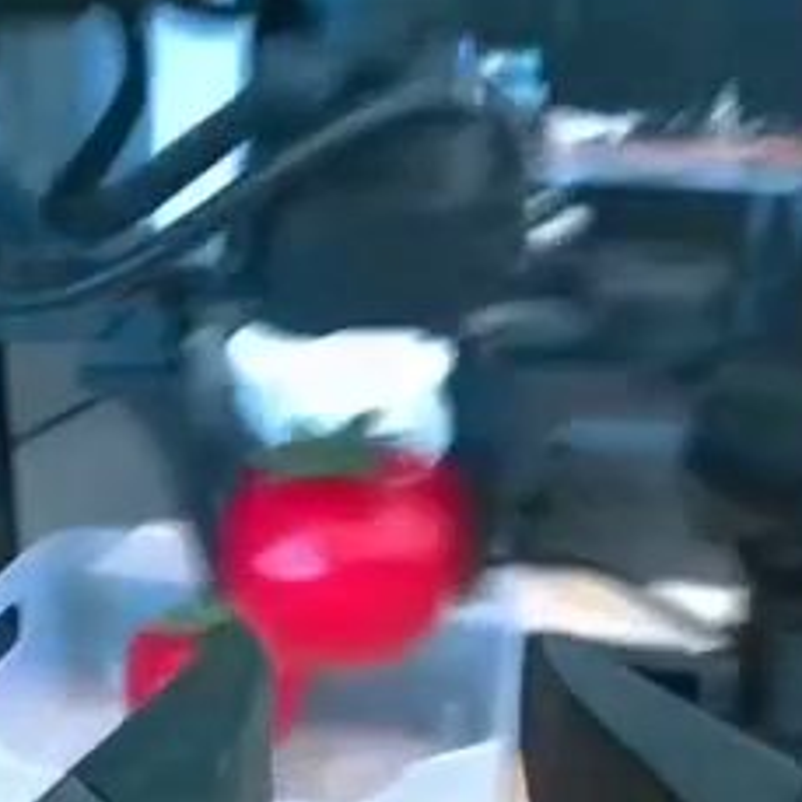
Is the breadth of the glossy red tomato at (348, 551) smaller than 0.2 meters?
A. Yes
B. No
A. Yes
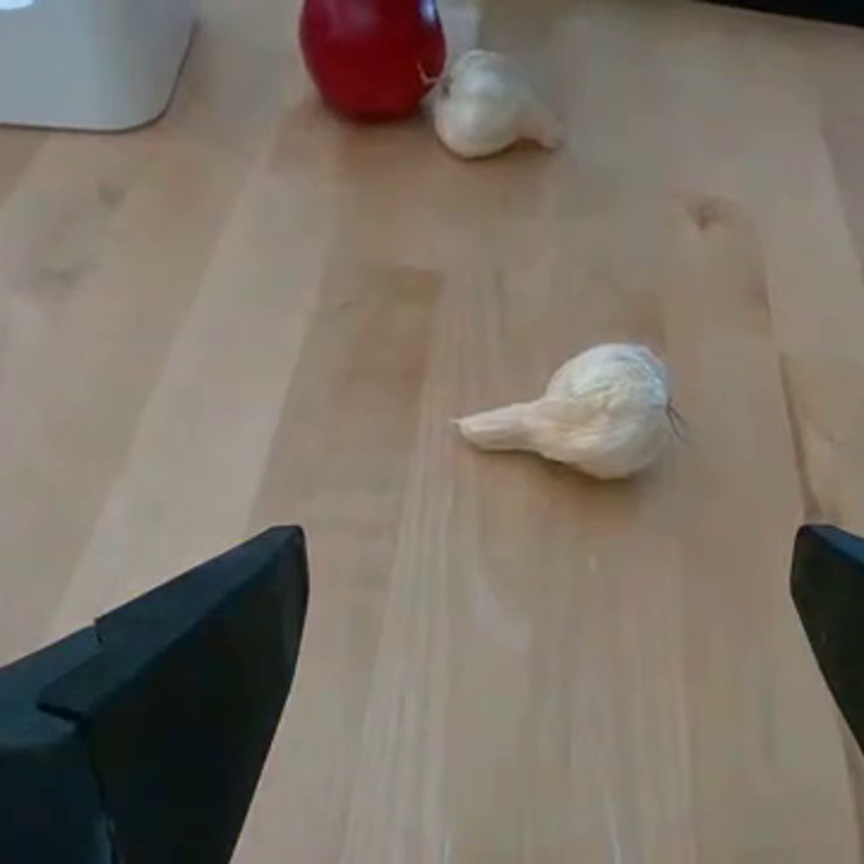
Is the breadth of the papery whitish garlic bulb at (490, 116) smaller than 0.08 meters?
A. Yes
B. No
A. Yes
